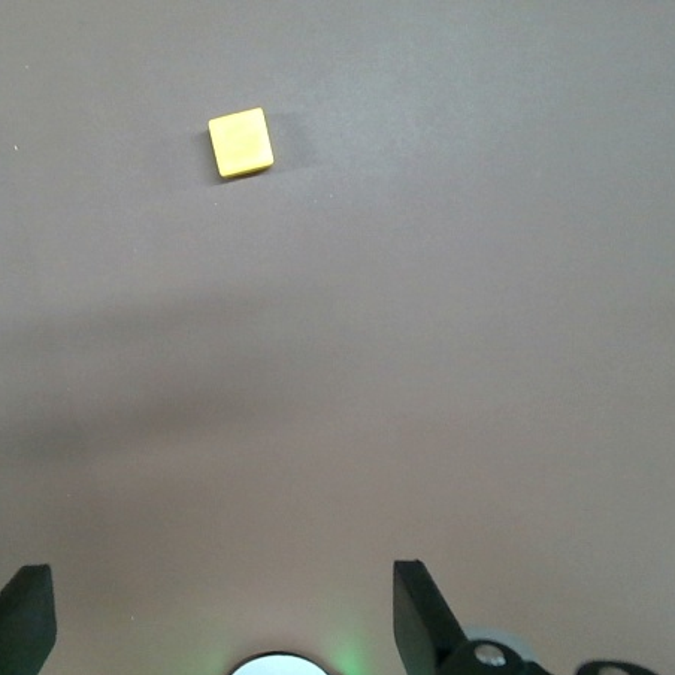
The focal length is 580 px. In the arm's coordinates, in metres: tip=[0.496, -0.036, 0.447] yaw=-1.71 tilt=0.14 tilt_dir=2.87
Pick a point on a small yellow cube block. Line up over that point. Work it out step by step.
Small yellow cube block: at (239, 135)
Going straight down, the gripper lands at: (254, 310)
Error right in the picture ≈ -0.010 m
Error up in the picture ≈ 0.165 m
Picture right, in the arm's axes = (cos(yaw), sin(yaw)) = (cos(-1.71), sin(-1.71)) = (-0.139, -0.990)
Picture up, in the arm's axes = (-sin(yaw), cos(yaw)) = (0.990, -0.139)
Move = error right × picture right + error up × picture up = -0.010 × (-0.139, -0.990) + 0.165 × (0.990, -0.139) = (0.165, -0.013) m
New position = tip + move = (0.496, -0.036) + (0.165, -0.013) = (0.661, -0.049) m
Distance to move = √(0.165² + (-0.013)²) = 0.166 m
Lined up before the move (within 0.02 m)? 0.166 ≥ 0.02, so no
